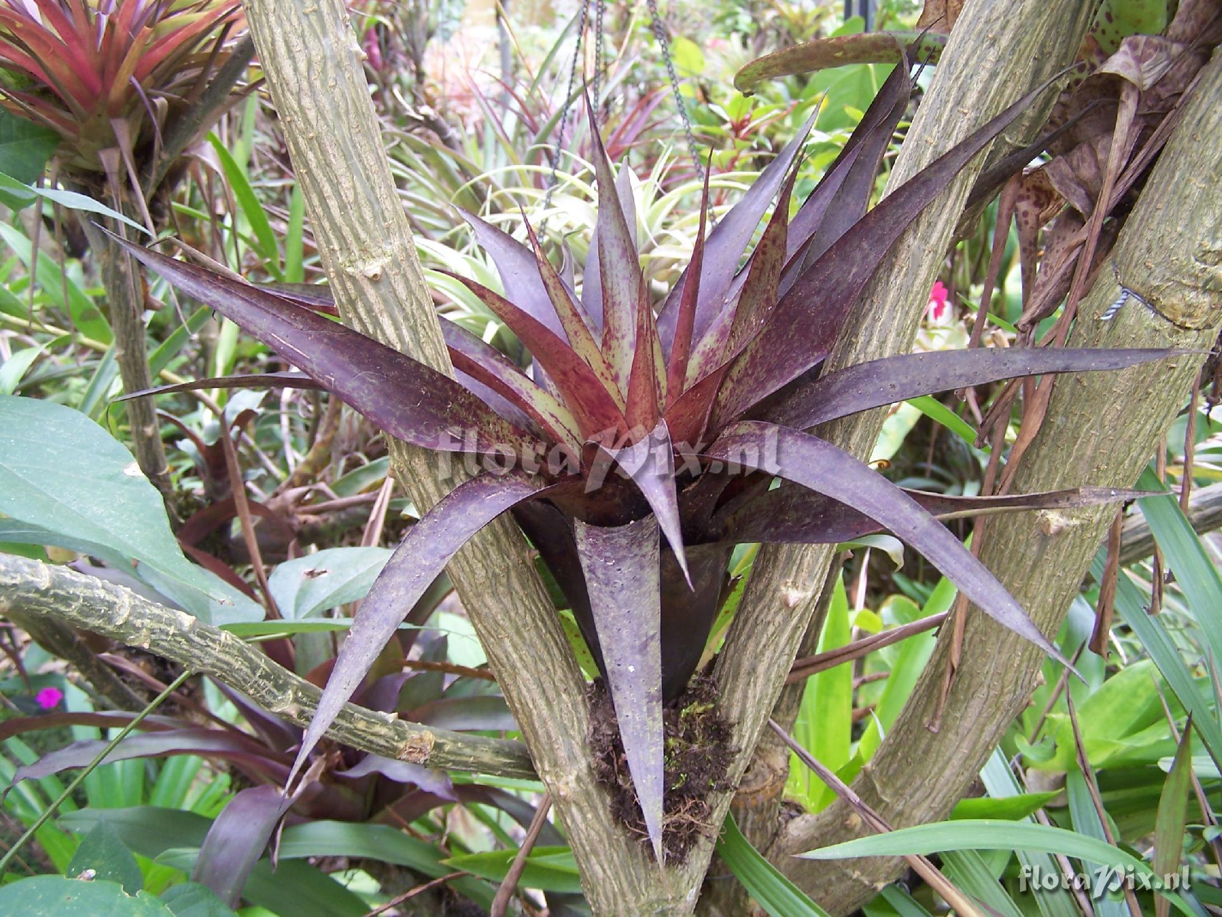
Tell me which of the moss clump and the pointed purple leaf at (349, 365) sits nearer to the lens. the pointed purple leaf
what depth is the strap-shaped leaf at (850, 521) at 467 mm
What's the range from the camera to the spot at (1034, 575)? 577 mm
Depth to the spot at (897, 297), please. 553 mm
What depth does the camera see the spot at (1103, 105) at? 555 mm
